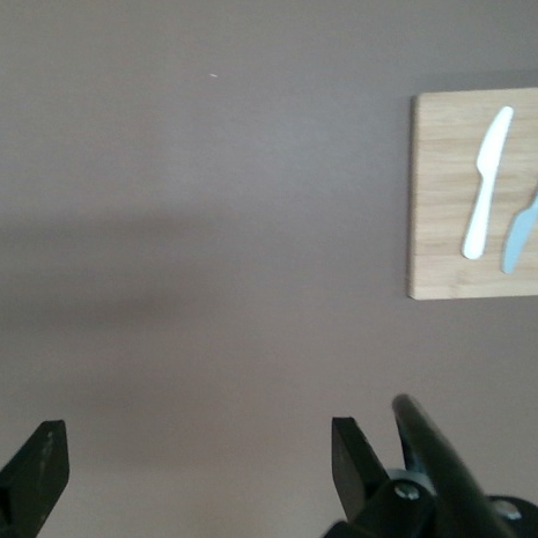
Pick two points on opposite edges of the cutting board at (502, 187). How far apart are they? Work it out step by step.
True span ≈ 23.8 cm
Edges: (502, 89), (502, 295)
Span in pixels = 295 − 89 = 206 px
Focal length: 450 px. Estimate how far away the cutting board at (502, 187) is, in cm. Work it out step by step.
Depth = focal length × true span / span in pixels = 450 × 23.8 / 206 = 52.0 cm
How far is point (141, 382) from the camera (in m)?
0.571
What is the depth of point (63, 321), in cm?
55.7
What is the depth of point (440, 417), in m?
0.577
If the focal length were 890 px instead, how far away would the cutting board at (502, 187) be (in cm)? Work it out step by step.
Depth = focal length × true span / span in pixels = 890 × 23.8 / 206 = 102.8 cm
